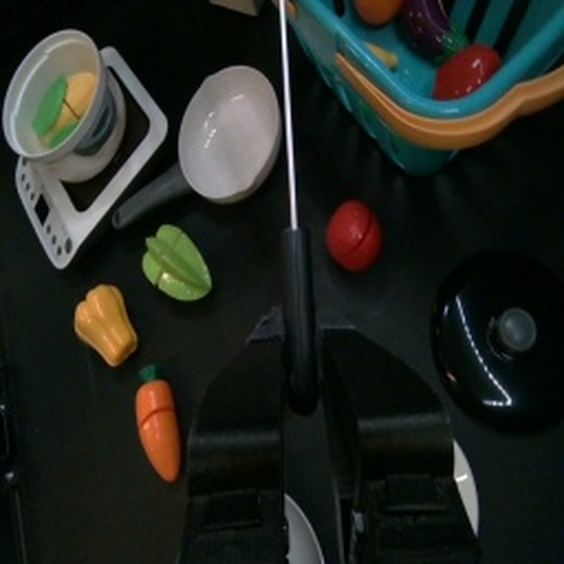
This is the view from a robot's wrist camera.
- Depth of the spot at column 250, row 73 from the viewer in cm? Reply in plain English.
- From where the picture was taken, the spot at column 250, row 73 is about 40.0cm away.
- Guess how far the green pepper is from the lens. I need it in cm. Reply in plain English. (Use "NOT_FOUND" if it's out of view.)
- The photo places the green pepper at a depth of 37.7cm.
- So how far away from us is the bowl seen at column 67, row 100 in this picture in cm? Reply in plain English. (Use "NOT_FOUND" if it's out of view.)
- The bowl seen at column 67, row 100 has a depth from the camera of 41.1cm.
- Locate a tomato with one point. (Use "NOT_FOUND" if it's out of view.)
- column 353, row 232
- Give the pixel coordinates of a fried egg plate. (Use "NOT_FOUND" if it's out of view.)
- NOT_FOUND
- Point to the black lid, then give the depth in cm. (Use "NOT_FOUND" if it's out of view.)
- column 505, row 331, 27.5cm
